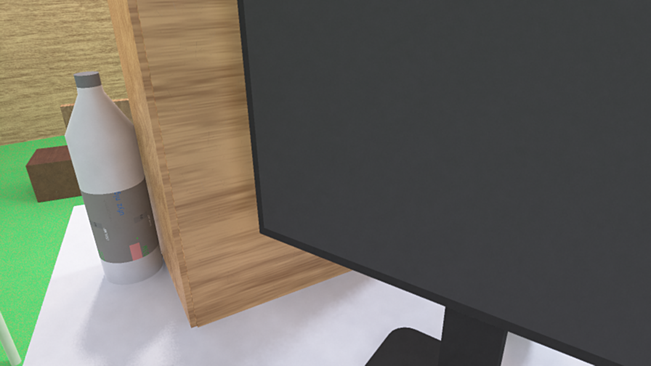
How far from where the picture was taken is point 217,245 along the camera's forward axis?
1.800 ft

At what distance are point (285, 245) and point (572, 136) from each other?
1.311ft

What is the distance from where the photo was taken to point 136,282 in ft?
2.195

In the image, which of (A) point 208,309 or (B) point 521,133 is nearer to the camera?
(B) point 521,133

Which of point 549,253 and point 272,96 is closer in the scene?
point 549,253

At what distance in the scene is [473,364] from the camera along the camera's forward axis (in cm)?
42.2

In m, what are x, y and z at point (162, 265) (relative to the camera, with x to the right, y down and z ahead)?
(-0.266, 0.134, 0.708)

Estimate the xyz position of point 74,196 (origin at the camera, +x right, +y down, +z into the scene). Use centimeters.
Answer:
(-142.6, 7.6, 246.9)

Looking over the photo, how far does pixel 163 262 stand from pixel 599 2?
67.2 cm

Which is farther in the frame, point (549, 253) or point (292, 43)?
point (292, 43)

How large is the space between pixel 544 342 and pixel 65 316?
598 millimetres

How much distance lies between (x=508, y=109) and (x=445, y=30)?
0.073 metres

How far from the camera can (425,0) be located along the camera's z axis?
1.035 feet

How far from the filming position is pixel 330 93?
393mm

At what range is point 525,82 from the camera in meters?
0.296

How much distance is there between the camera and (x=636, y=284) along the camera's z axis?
0.301 meters

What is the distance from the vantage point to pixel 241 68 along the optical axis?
0.482 meters
